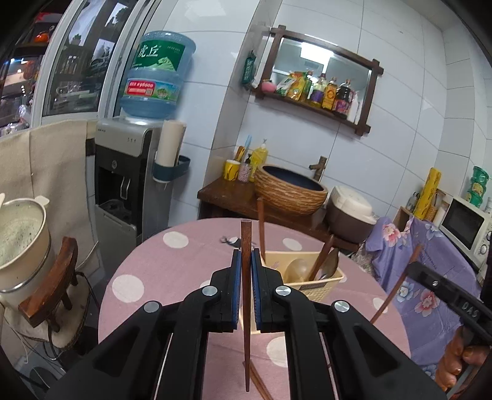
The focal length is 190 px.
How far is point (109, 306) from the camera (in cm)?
23.7
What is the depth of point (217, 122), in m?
0.768
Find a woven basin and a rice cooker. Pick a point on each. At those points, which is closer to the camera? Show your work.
Woven basin: at (291, 192), depth ≈ 76.9 cm
Rice cooker: at (349, 217), depth ≈ 69.8 cm
Compare the depths: 69.8 < 76.9
Closer: rice cooker
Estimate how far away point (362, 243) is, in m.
0.770
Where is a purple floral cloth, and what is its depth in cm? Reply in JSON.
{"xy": [390, 260], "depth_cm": 68.4}
